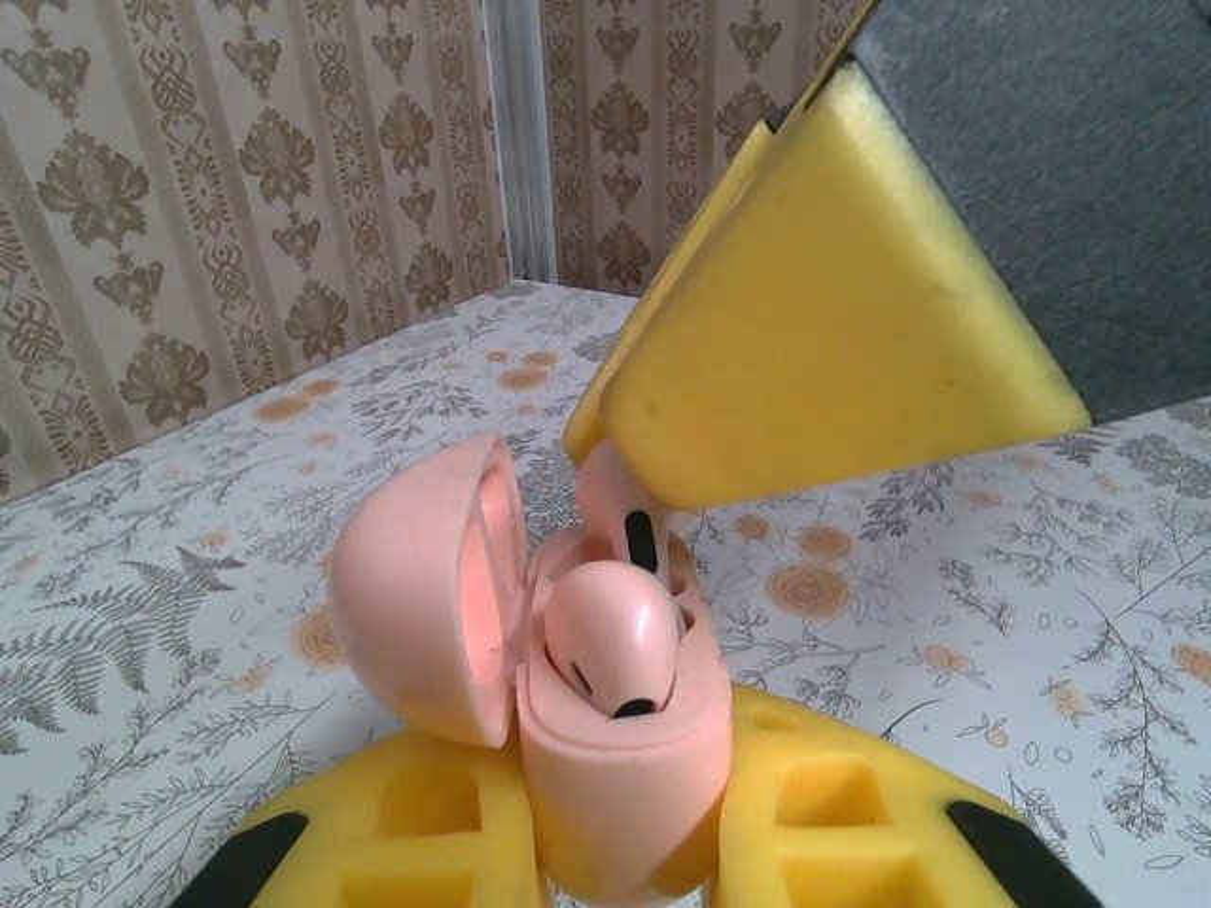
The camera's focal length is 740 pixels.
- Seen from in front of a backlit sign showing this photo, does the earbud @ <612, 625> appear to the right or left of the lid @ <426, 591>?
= right
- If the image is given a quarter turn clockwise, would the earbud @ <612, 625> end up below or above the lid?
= below
